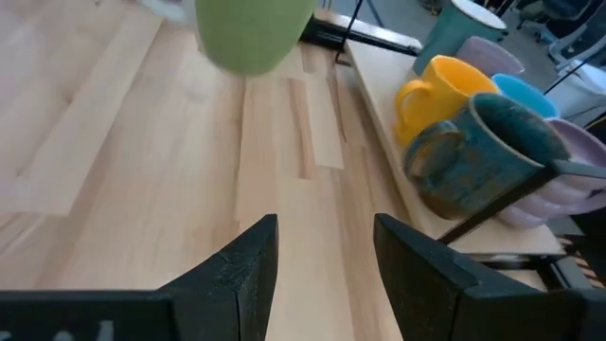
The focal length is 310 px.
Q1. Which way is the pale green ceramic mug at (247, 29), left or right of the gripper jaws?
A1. Left

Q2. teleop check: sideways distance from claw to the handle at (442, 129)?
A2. 10.8 cm to the right

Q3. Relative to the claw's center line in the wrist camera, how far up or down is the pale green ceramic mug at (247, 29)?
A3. 6.9 cm up

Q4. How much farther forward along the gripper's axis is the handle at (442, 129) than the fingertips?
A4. Approx. 15.7 cm

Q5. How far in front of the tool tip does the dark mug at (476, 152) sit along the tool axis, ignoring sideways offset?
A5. Approx. 15.4 cm

